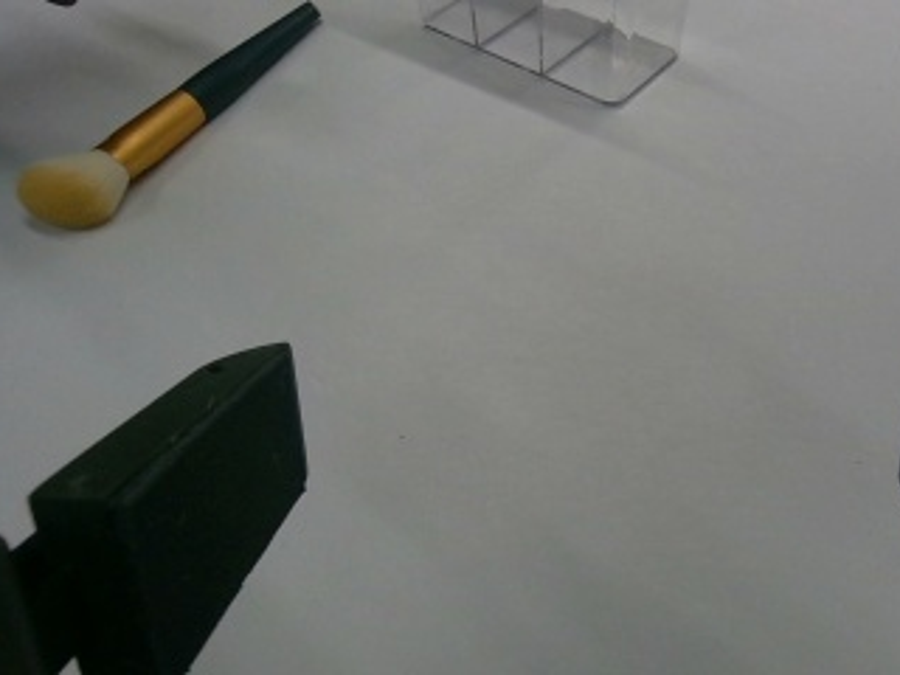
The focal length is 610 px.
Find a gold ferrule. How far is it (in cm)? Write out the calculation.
Pixel: (156, 133)
Edge pixels: (119, 159), (196, 102)
Size in the image = sqrt((196 - 119)^2 + (159 - 102)^2) = 96 px
Physical size: about 4.2 cm
Depth = focal length * physical size / size in the image = 610 * 4.2 / 96 = 26.7 cm
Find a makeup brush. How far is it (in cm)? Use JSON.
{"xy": [71, 187], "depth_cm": 23.1}
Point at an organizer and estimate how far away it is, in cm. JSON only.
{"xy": [597, 46], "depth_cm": 25.8}
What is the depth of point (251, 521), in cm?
7.5
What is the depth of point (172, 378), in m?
0.20
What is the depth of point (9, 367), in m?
0.21
